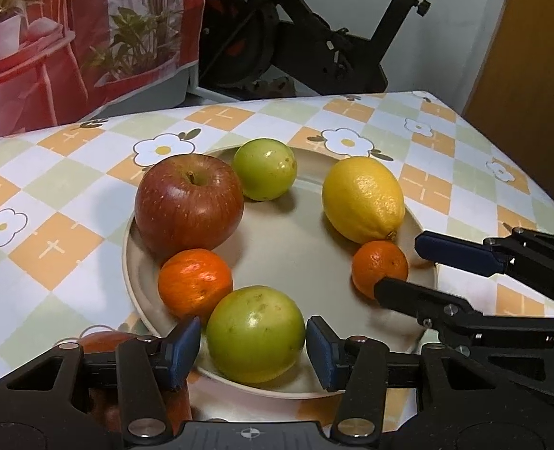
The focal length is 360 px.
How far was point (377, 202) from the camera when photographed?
8.51 inches

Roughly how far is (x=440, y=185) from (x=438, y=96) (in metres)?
1.103

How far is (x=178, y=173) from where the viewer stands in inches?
7.47

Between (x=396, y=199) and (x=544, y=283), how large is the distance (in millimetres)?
110

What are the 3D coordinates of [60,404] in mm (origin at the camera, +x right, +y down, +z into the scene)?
(-45, 38, 57)

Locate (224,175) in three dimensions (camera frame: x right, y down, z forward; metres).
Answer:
(-0.030, -0.028, 0.202)

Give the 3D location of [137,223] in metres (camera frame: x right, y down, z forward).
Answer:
(-0.081, -0.001, 0.195)

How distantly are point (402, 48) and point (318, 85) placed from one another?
384mm

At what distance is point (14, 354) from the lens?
156 millimetres

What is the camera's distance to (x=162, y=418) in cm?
6.2

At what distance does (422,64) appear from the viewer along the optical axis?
3.833 ft

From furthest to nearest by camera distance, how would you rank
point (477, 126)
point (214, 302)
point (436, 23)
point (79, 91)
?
1. point (436, 23)
2. point (79, 91)
3. point (477, 126)
4. point (214, 302)

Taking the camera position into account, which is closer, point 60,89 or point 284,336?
point 284,336

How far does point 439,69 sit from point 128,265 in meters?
1.342

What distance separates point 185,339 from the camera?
0.115 m

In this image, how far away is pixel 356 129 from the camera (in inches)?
14.78

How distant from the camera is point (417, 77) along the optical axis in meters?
1.210

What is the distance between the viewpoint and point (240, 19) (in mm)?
1060

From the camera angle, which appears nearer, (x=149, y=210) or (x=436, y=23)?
(x=149, y=210)

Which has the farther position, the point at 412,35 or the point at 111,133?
the point at 412,35

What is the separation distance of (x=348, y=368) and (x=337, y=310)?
0.349 feet

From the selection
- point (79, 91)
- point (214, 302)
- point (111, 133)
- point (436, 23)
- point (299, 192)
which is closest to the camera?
point (214, 302)

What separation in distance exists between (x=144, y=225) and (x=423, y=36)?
1.305 meters
